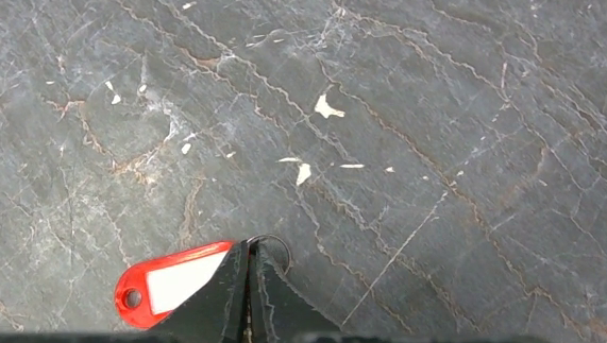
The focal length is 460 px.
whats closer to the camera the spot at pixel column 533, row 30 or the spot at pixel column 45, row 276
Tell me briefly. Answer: The spot at pixel column 45, row 276 is nearer.
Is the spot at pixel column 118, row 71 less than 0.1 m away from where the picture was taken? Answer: no
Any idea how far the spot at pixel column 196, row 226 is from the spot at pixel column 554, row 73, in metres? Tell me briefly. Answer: Best guess: 0.139 m.
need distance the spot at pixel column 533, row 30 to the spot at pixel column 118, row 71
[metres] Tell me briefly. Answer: approx 0.151 m
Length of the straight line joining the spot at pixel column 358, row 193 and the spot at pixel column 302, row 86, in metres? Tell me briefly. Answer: It comes to 0.043 m.
